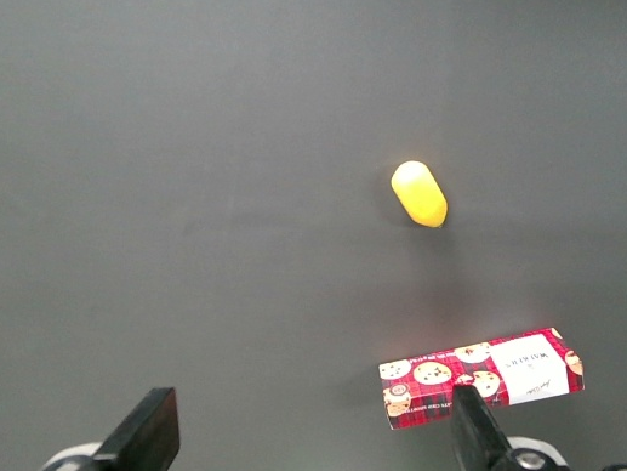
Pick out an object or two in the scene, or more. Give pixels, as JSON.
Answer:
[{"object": "box", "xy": [482, 378]}]

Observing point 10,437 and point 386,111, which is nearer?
point 386,111

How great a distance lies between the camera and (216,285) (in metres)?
0.62

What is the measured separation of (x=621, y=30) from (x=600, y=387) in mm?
457

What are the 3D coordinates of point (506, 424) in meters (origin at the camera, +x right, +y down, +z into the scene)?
(0.286, 0.280, 0.675)

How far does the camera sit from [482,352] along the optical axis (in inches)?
22.98

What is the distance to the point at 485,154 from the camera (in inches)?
21.99

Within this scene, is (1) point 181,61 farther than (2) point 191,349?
No

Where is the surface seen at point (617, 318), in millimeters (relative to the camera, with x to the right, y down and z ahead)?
(402, 110, 591)

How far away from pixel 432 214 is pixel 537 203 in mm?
143

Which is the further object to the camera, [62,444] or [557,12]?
[62,444]

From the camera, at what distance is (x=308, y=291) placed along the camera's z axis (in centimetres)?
61.4

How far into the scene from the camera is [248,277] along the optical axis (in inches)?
24.18

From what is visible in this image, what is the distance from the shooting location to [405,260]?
596mm

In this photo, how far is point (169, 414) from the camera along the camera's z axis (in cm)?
13.6

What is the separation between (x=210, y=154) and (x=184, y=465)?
0.46 m

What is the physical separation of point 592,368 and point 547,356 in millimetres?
134

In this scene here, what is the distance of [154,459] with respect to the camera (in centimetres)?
12.6
